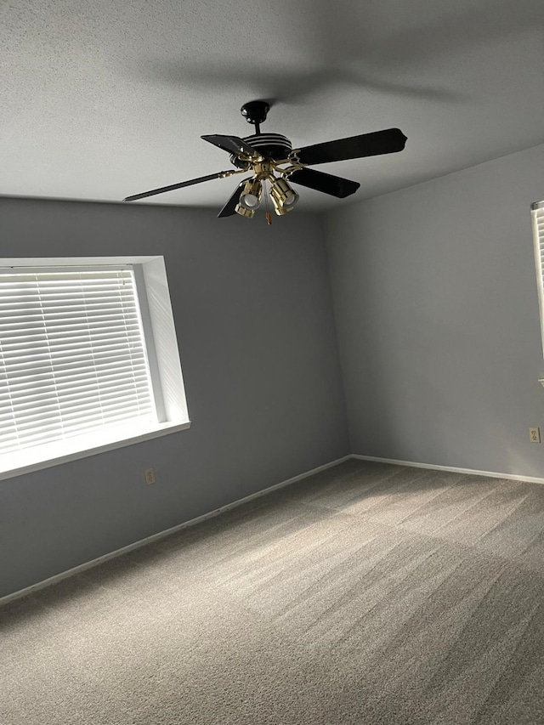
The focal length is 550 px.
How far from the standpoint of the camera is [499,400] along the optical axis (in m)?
4.02

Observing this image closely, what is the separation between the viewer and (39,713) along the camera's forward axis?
2.15 meters

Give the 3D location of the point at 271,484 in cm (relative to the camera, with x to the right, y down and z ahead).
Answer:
(0, 100, 451)

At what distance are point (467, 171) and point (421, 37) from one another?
7.16ft

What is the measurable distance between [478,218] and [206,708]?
345cm

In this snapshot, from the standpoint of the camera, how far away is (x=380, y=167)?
3594 mm

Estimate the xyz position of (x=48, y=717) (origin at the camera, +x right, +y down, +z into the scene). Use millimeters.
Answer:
(-864, 1371, 2115)

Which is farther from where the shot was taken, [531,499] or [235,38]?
[531,499]

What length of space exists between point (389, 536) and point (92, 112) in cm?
275

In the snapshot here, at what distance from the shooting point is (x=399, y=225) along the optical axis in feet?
14.4

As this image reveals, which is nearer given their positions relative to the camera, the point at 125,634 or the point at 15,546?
the point at 125,634

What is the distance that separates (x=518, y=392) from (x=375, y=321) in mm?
1330

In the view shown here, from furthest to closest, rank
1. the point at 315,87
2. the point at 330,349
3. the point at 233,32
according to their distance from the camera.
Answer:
1. the point at 330,349
2. the point at 315,87
3. the point at 233,32

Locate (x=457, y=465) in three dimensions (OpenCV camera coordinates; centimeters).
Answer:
(147, 82, 435)

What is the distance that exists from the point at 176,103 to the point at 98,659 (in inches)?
94.9

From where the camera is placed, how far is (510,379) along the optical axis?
3928mm

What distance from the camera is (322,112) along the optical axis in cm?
249

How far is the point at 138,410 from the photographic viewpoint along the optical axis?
4074mm

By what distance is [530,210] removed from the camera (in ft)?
12.0

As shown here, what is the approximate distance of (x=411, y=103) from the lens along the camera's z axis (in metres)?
2.53

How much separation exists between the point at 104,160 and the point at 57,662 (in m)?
2.39

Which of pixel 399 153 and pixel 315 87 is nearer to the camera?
pixel 315 87

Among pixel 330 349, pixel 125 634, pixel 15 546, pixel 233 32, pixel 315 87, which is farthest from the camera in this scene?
pixel 330 349
